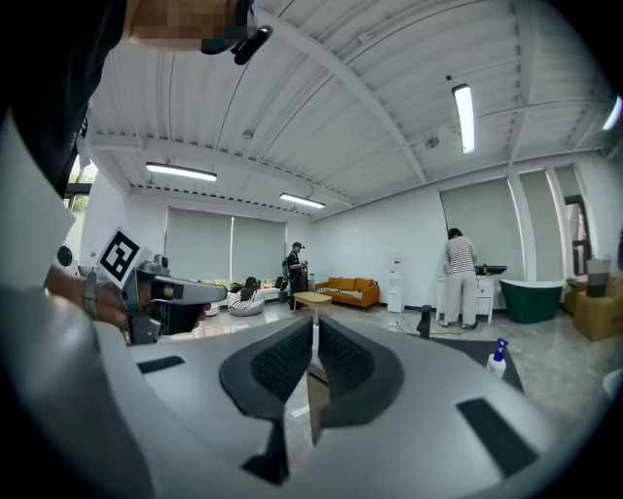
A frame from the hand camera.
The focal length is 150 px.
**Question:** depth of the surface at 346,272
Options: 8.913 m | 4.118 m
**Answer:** 4.118 m

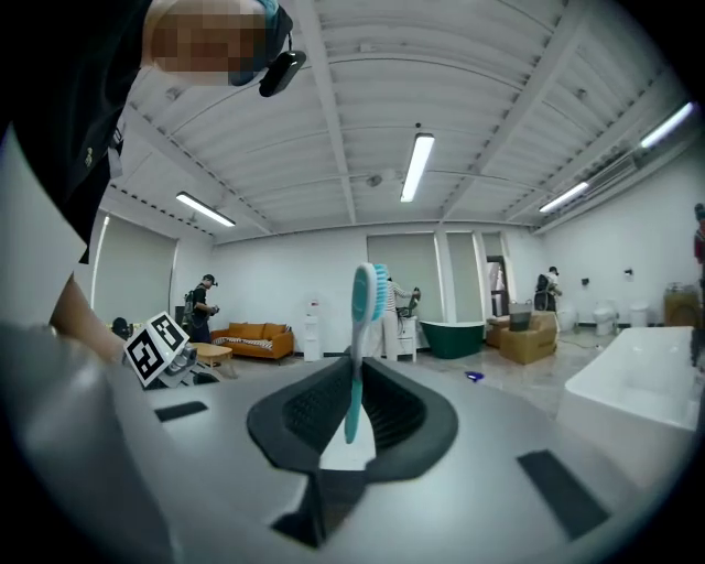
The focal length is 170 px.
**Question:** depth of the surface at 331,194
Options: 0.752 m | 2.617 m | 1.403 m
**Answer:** 2.617 m

